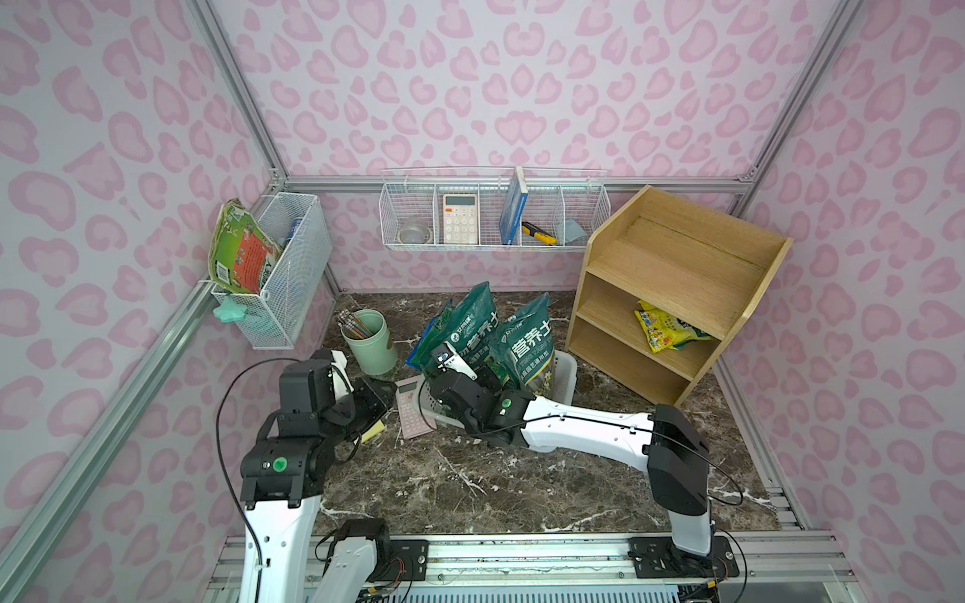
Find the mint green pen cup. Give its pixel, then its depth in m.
(377, 355), 0.974 m
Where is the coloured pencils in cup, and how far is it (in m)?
(355, 326), 0.931 m
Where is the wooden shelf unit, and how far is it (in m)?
(667, 284), 0.795 m
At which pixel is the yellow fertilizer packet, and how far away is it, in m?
(663, 331), 0.864 m
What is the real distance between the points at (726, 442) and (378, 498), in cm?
82.2
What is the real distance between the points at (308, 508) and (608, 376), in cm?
78.9
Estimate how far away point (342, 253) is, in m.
1.169
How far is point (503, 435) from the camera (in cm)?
56.6
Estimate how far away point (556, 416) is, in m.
0.544
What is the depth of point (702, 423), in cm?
93.6
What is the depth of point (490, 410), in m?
0.616
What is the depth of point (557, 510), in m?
0.812
